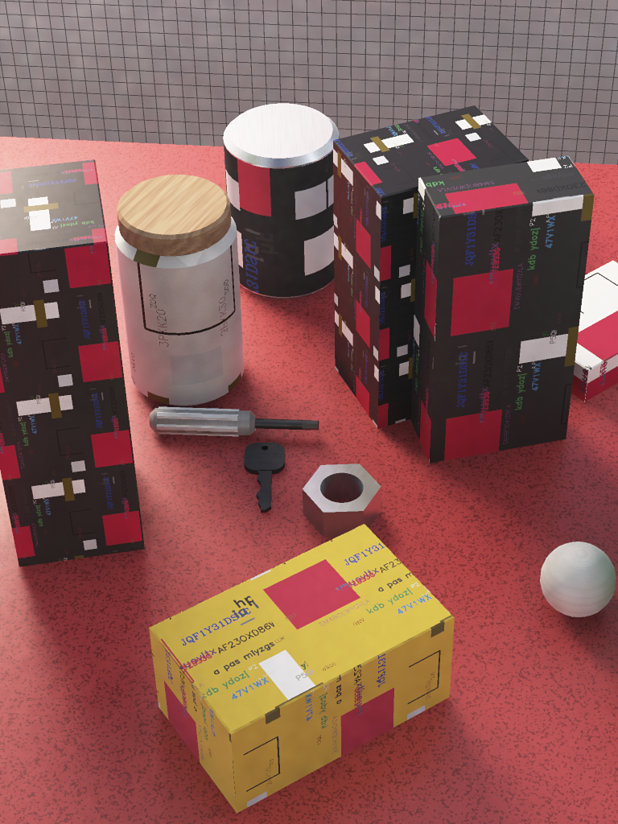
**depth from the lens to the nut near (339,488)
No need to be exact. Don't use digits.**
nine hundred thirty-five millimetres

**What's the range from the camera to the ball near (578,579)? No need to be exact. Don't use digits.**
eight hundred forty-four millimetres

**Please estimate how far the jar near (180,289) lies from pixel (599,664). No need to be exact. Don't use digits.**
three hundred sixteen millimetres

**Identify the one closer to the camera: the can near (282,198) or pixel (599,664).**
pixel (599,664)

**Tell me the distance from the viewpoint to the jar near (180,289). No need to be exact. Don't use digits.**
nine hundred thirty-eight millimetres

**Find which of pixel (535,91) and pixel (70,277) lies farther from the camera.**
pixel (535,91)

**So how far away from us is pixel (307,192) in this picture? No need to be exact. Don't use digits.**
one thousand twenty-nine millimetres

